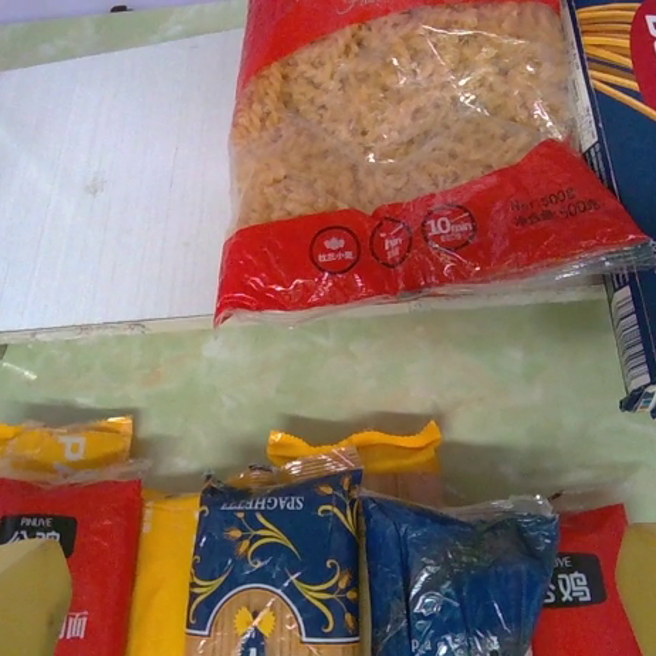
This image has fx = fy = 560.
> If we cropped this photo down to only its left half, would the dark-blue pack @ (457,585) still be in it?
no
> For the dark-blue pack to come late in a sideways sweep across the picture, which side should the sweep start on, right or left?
left
